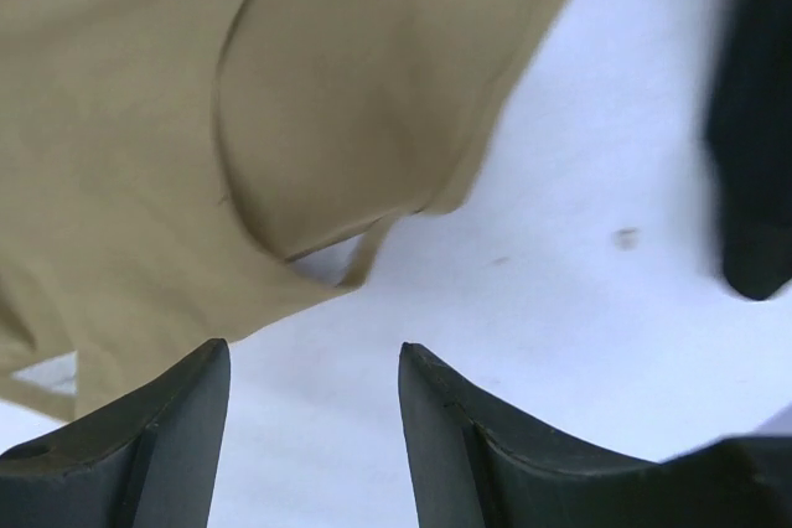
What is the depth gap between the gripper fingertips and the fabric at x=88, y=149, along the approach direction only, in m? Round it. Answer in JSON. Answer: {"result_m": 0.06}
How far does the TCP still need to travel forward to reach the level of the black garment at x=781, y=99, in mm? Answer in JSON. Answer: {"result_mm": 78}
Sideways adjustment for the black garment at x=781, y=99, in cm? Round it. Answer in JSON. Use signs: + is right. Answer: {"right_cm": 15}
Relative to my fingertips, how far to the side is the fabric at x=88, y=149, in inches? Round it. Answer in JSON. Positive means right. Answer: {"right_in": -3}
